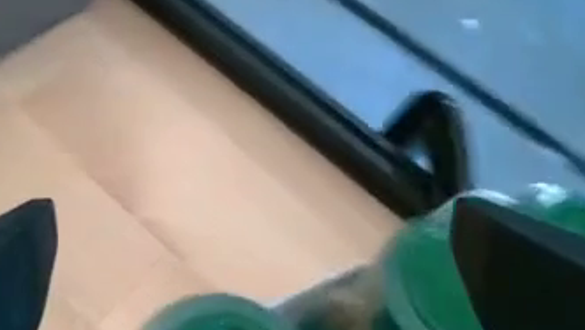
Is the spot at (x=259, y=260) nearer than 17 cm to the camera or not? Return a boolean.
False

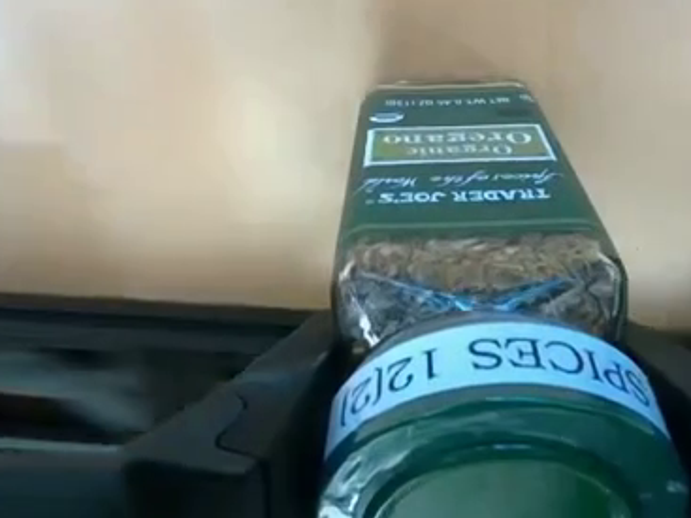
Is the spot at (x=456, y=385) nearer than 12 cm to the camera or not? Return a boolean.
True

